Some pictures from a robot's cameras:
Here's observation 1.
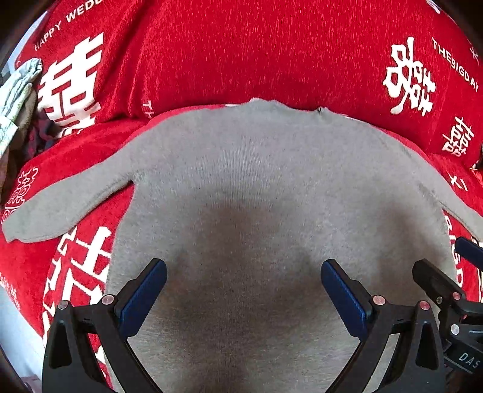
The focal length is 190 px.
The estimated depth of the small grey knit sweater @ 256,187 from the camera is 18 cm.
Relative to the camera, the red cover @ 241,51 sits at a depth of 24 cm.
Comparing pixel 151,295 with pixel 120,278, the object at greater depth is pixel 120,278.
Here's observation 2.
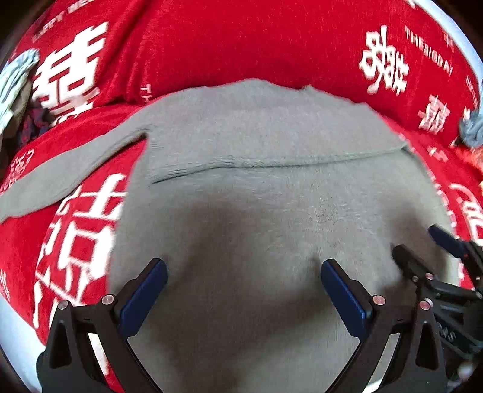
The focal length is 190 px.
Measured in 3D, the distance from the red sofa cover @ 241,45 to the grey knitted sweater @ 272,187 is 32 cm.
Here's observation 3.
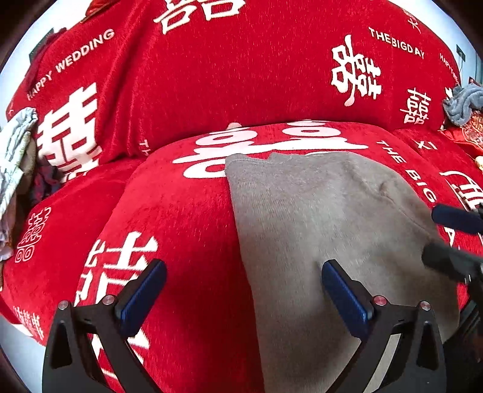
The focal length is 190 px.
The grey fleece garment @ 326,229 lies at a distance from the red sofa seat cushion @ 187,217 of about 16 cm.
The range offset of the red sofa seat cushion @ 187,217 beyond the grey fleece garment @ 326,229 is 9 cm.
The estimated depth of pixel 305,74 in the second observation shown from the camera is 31 cm.
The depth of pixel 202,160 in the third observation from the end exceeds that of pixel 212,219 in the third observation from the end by 5 cm.
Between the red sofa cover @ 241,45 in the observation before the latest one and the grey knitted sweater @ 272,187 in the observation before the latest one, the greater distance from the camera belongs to the red sofa cover.
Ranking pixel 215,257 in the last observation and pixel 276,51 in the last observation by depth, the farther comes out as pixel 276,51 in the last observation.
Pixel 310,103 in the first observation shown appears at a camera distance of 31 cm.
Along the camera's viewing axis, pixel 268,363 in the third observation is 9 cm out.
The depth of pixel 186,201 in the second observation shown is 14 cm.
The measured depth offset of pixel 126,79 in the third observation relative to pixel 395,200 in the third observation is 18 cm.
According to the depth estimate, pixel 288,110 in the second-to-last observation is 24 cm from the camera.
